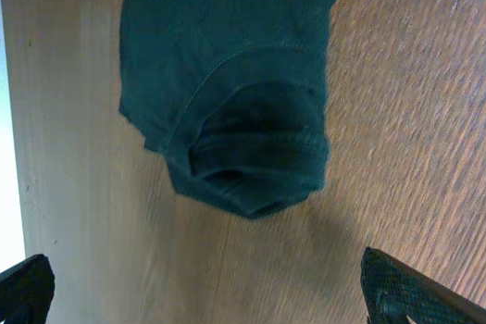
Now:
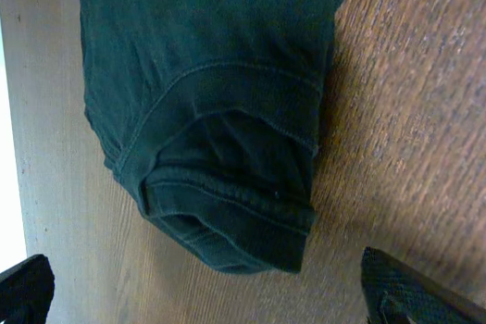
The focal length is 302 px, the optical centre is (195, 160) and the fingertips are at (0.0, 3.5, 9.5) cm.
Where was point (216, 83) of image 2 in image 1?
[252, 62]
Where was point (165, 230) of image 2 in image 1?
[204, 194]
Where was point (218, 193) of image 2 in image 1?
[257, 141]
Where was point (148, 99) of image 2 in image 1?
[192, 84]
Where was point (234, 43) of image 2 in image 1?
[266, 32]
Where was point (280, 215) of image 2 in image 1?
[309, 141]
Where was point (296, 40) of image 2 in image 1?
[313, 24]
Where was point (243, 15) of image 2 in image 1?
[272, 12]
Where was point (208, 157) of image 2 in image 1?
[244, 120]
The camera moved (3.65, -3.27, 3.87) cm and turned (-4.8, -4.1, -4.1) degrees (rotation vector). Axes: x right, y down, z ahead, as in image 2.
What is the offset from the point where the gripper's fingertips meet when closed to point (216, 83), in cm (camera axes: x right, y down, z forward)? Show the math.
In image 1: (252, 62)
Lens distortion: small
Corrected for the turn = (252, 62) rotated by (4.8, 4.1, 4.1) degrees = (285, 37)
Shift in x = 285 − 216 = 69 px
Pixels from centre = 285 − 195 = 90 px
Depth = (focal length × move right − pixels from centre × move ahead) / shift = (302 × 3.65 − 90 × 3.87) / 69 = (1102.3 − 348.3) / 69 = 754 / 69 = 10.9 cm
Right of the camera = (x − centre x) × depth / focal length = (216 − 195) × 10.9 / 302 = 0.8 cm
Down from the camera = (y − centre y) × depth / focal length = (83 − 160) × 10.9 / 302 = -2.8 cm
Offset = (right, down, depth) − fingertips = (0.8, -2.8, 10.9) − (0.0, 3.5, 9.5) = (0.8, -6.3, 1.4) cm
Between the fingers? no
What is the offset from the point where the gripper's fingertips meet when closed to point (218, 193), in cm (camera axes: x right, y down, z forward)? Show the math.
In image 1: (257, 141)
Lens distortion: small
Corrected for the turn = (257, 141) rotated by (4.8, 4.1, 4.1) degrees = (283, 120)
Shift in y = 120 − 193 = -73 px
Pixels from centre = 120 − 160 = -40 px
Depth = (focal length × move down − pixels from centre × move ahead) / shift = (302 × (-3.27) − (-40) × 3.87) / (-73) = (-987.54 − (-154.8)) / (-73) = -832.74 / (-73) = 11.4 cm
Right of the camera = (x − centre x) × depth / focal length = (218 − 195) × 11.4 / 302 = 0.9 cm
Down from the camera = (y − centre y) × depth / focal length = (193 − 160) × 11.4 / 302 = 1.2 cm
Offset = (right, down, depth) − fingertips = (0.9, 1.2, 11.4) − (0.0, 3.5, 9.5) = (0.9, -2.3, 1.9) cm
Between the fingers? no
